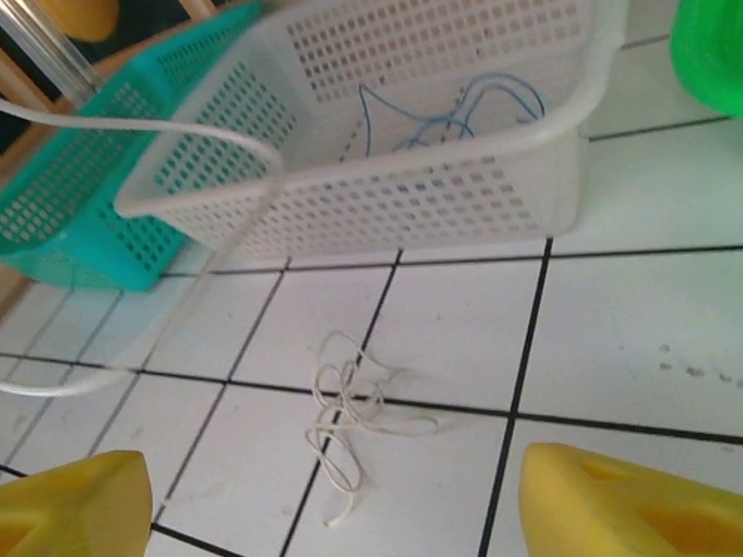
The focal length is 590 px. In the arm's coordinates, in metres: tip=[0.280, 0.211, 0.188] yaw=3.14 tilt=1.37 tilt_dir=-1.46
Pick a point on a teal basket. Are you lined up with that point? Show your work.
Teal basket: pixel (79, 242)
Going straight down, the gripper lands: below the image
Error right in the image ~ -0.259 m
Error up in the image ~ 0.314 m
Image right, in the arm's axes = (cos(yaw), sin(yaw)) = (cos(3.14), sin(3.14)) = (-1.000, 0.002)
Image up, in the arm's axes = (-sin(yaw), cos(yaw)) = (-0.002, -1.000)
Move = error right * image right + error up * image up = -0.259 * (-1.000, 0.002) + 0.314 * (-0.002, -1.000) = (0.258, -0.315) m
Target = tip + move = (0.280, 0.211) + (0.258, -0.315) = (0.538, -0.104) m
Length of the move = sqrt(0.258**2 + (-0.315)**2) = 0.407 m
Lined up (within 0.02 m)? 0.407 >= 0.02, so no
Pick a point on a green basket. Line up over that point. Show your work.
Green basket: pixel (731, 33)
Going straight down, the gripper lands: below the image
Error right in the image ~ 0.162 m
Error up in the image ~ 0.219 m
Image right, in the arm's axes = (cos(yaw), sin(yaw)) = (cos(3.14), sin(3.14)) = (-1.000, 0.002)
Image up, in the arm's axes = (-sin(yaw), cos(yaw)) = (-0.002, -1.000)
Move = error right * image right + error up * image up = 0.162 * (-1.000, 0.002) + 0.219 * (-0.002, -1.000) = (-0.162, -0.219) m
Target = tip + move = (0.280, 0.211) + (-0.162, -0.219) = (0.118, -0.008) m
Length of the move = sqrt((-0.162)**2 + (-0.219)**2) = 0.272 m
Lined up already (within 0.02 m)? 0.272 >= 0.02, so no
